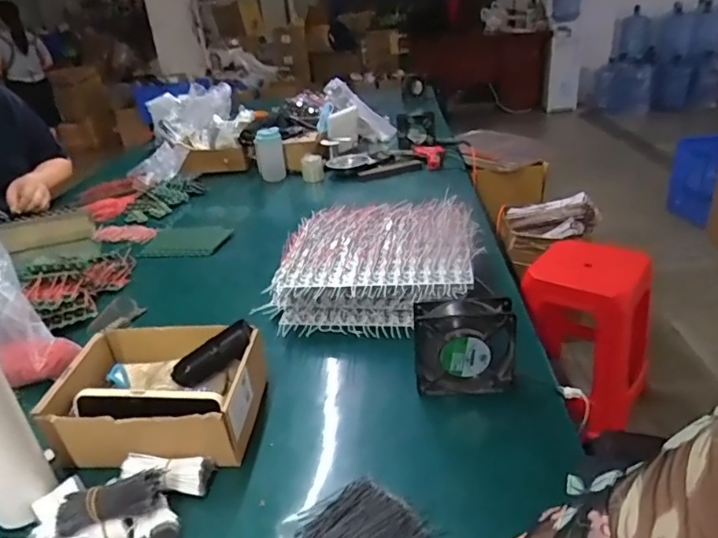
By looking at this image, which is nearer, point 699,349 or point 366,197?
point 366,197

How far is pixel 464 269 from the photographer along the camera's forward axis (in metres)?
0.809

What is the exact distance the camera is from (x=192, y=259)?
3.746ft

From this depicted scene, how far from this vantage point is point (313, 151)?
1.623 meters

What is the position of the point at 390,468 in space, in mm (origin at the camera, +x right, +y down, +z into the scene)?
(34, 216, 580)

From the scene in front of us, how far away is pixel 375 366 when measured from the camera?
740 millimetres

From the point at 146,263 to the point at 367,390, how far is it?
0.639 metres

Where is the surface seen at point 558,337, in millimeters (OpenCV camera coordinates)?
(681, 234, 1821)

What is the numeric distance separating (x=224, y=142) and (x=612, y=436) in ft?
4.481

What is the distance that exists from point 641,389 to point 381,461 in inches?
47.19

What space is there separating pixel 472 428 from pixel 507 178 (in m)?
1.618

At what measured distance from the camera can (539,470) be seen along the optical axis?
0.559 m

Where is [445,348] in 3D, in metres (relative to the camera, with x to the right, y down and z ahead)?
(0.106, 0.097, 0.651)

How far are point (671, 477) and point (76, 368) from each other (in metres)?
0.633

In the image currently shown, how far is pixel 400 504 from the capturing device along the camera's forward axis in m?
0.536

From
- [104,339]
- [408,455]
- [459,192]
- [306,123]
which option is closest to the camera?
[408,455]

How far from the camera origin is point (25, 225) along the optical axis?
48.57 inches

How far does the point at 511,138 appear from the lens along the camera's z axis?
2.237 m

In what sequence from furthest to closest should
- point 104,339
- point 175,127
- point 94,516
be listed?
point 175,127, point 104,339, point 94,516

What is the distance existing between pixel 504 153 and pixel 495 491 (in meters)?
1.770

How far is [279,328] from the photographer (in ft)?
2.770

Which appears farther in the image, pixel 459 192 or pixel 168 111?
pixel 168 111
